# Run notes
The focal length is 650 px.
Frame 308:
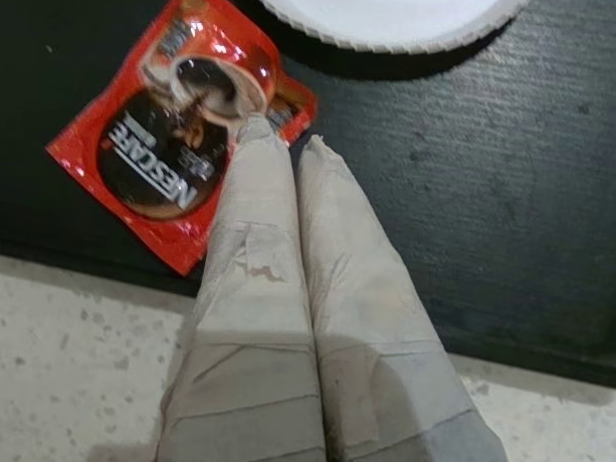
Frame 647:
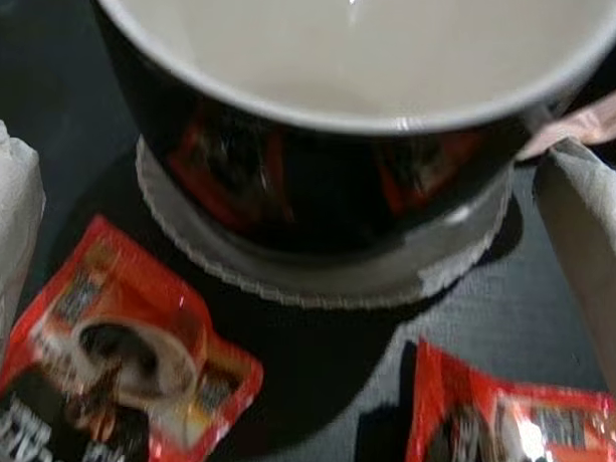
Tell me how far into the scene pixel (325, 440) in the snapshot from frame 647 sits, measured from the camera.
It's 164 millimetres away.
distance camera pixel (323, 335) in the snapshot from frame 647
It's 174 millimetres away.
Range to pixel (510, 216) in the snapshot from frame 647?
I'd estimate 194 millimetres.
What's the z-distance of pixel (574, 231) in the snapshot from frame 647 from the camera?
107 millimetres, roughly.
